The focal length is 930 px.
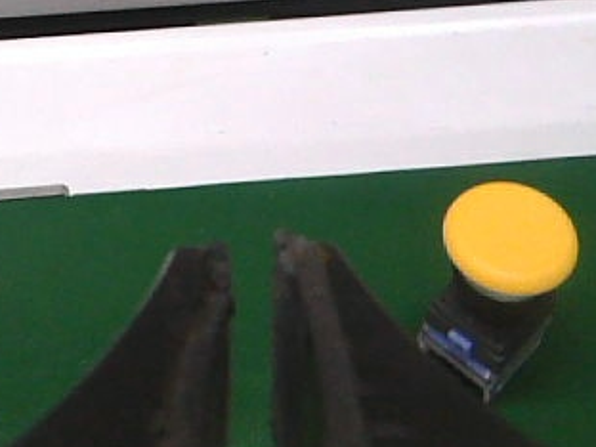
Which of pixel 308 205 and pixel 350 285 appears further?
pixel 308 205

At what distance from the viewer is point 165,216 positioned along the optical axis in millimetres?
376

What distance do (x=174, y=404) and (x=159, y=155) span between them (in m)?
0.407

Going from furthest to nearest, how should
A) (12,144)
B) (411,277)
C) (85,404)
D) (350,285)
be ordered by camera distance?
1. (12,144)
2. (411,277)
3. (350,285)
4. (85,404)

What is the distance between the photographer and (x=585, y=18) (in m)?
0.533

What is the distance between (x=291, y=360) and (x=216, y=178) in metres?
0.365

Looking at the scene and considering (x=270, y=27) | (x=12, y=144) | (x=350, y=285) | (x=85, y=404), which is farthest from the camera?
(x=270, y=27)

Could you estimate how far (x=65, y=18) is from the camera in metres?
0.550

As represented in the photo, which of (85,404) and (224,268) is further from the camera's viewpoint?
(224,268)

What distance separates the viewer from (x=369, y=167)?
0.474 meters

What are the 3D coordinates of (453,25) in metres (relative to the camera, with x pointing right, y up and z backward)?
(0.089, 0.113, -0.532)

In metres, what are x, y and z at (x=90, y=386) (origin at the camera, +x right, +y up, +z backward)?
(-0.018, -0.014, -0.083)

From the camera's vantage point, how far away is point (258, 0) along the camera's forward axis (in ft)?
1.769

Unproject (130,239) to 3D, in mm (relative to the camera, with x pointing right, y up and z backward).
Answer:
(-66, -6, -371)

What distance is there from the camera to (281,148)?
0.481 metres

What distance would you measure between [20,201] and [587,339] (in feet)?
0.731

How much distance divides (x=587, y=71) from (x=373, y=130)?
0.405 ft

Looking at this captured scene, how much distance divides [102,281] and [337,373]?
28.5 centimetres

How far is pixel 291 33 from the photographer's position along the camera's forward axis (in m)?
0.530

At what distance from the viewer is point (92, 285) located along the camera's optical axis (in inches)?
14.17

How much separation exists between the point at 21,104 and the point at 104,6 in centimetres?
7.7

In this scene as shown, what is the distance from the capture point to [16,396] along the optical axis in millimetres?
336
